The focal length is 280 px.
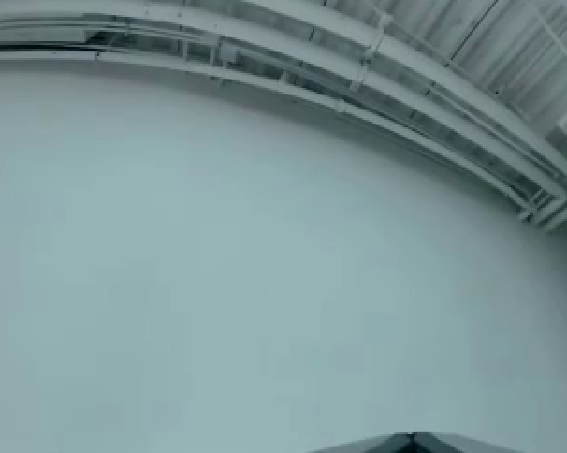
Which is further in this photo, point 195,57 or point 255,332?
point 195,57

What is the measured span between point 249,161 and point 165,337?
27.91 inches

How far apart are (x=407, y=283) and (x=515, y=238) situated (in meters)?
0.999

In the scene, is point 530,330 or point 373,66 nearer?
point 530,330

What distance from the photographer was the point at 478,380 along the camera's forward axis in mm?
717

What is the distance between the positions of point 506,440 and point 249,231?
1.153 meters

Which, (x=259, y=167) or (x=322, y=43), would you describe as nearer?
(x=259, y=167)

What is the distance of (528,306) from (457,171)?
95.0 centimetres

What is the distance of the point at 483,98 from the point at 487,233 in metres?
0.710

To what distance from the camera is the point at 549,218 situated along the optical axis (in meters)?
1.416

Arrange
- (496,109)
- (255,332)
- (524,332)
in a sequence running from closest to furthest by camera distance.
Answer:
(255,332) → (524,332) → (496,109)

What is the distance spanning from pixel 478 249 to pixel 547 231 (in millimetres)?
979

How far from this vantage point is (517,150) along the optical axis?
3.992 ft

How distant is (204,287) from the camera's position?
2.692 feet

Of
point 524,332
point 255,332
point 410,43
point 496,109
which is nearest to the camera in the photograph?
point 255,332

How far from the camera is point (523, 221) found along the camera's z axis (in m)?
1.453

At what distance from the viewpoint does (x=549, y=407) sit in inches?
25.44

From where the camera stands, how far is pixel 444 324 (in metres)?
0.850

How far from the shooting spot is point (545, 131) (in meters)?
1.269

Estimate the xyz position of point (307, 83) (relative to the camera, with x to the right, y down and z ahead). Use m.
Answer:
(0.082, -0.709, 1.411)

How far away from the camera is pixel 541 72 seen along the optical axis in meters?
1.083

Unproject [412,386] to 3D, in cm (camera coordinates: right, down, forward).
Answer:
(35.8, 48.0, 69.2)

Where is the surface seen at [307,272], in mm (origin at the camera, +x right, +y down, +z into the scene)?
(72, 143, 901)
